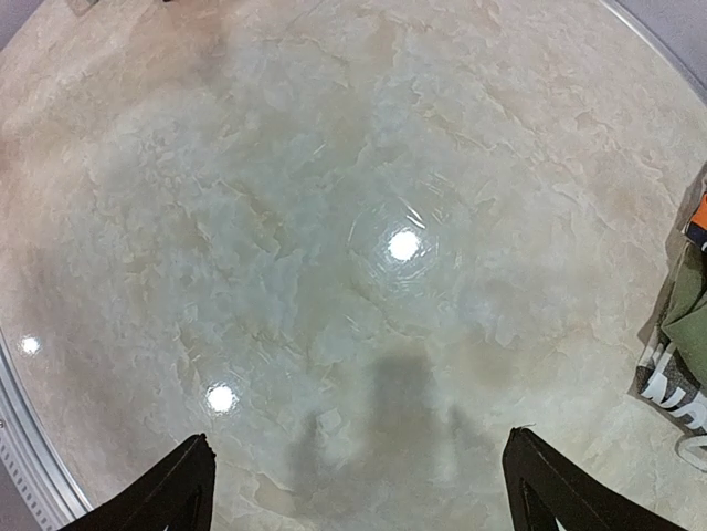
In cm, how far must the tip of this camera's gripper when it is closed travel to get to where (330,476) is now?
17.1

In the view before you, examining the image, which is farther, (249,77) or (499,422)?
(249,77)

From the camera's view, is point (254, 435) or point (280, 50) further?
point (280, 50)

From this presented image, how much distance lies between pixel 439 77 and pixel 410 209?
0.358 ft

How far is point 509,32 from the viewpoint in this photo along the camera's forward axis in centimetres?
25.8

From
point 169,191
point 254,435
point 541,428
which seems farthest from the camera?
point 169,191

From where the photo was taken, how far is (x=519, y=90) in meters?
0.251

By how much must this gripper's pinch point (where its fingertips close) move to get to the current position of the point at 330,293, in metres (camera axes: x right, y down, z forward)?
(-0.018, -0.033, 0.157)

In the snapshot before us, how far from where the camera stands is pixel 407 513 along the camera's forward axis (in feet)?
0.736

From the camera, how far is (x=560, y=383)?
0.223 meters

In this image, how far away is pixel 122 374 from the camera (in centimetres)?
26.3

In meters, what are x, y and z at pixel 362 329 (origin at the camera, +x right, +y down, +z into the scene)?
(0.005, 0.042, 0.244)

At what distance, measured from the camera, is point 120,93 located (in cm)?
30.0

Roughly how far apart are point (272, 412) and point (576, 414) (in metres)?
0.214

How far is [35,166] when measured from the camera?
1.008ft

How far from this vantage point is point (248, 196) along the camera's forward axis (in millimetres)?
266

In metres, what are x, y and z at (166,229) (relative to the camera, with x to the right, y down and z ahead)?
(-0.149, -0.027, 0.272)

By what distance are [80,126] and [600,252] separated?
487 millimetres

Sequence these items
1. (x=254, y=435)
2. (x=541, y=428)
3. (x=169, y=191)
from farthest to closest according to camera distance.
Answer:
(x=169, y=191) → (x=254, y=435) → (x=541, y=428)

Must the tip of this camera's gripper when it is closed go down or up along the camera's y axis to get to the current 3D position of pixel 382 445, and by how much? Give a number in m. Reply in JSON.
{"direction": "down", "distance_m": 0.069}

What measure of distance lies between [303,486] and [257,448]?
42 mm

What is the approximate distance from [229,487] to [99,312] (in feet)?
0.593

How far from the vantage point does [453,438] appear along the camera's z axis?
0.748 feet

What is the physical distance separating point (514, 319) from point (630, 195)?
137 millimetres

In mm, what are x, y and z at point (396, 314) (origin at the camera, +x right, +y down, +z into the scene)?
(26, 33, 243)

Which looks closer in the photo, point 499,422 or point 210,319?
point 499,422

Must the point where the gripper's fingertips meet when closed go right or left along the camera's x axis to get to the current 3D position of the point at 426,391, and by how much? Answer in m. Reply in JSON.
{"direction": "right", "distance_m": 0.046}
